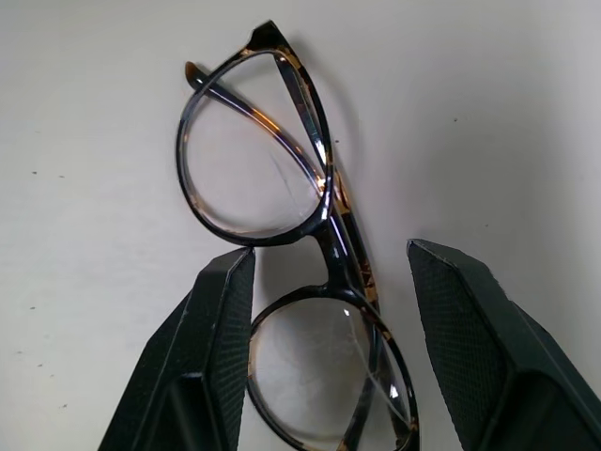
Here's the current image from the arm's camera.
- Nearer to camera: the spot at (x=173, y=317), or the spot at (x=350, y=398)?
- The spot at (x=173, y=317)
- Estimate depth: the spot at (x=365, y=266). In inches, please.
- Approximately 4.4 inches
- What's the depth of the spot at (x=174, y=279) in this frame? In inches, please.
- Approximately 4.4 inches
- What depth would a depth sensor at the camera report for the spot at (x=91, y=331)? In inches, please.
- Approximately 4.4 inches
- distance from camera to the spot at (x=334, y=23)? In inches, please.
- Approximately 4.5 inches
